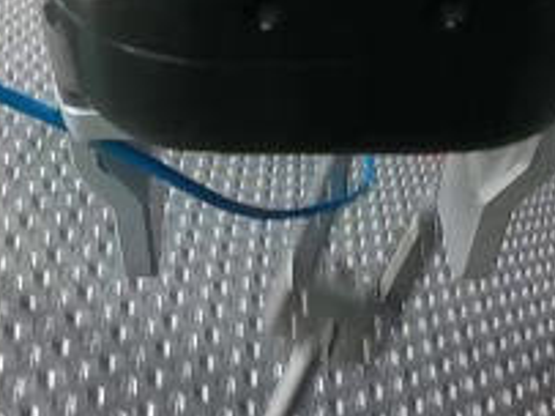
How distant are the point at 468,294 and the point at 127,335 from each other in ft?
0.765

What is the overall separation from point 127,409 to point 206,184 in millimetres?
207

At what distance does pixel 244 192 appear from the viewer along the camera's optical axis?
1.678ft

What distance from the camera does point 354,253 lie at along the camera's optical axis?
1.627 ft

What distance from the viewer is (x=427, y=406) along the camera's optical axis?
39.0 centimetres

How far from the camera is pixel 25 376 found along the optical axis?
1.021 feet

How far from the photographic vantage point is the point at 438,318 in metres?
0.466

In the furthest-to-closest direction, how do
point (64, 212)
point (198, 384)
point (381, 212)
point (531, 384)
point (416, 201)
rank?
point (416, 201) → point (381, 212) → point (531, 384) → point (64, 212) → point (198, 384)

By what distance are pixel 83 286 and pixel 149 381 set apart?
6.2 centimetres

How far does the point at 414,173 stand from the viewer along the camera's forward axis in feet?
2.116

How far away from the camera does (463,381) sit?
1.389 ft

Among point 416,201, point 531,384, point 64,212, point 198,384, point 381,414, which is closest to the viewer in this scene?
point 198,384

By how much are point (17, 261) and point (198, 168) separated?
16.9cm

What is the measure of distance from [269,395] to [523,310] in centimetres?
21.9

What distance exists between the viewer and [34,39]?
1.965 ft

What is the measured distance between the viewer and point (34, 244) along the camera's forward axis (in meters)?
0.384

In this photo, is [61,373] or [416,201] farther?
[416,201]

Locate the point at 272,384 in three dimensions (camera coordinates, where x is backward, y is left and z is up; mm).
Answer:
(-361, 2, -77)

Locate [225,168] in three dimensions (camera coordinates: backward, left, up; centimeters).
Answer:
(-53.1, 3.3, 2.5)

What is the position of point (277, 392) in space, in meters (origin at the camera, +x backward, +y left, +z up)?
(-0.223, 0.000, -0.049)

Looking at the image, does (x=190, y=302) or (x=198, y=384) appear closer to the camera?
(x=198, y=384)

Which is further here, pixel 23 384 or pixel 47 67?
pixel 47 67

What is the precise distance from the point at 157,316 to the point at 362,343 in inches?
7.19
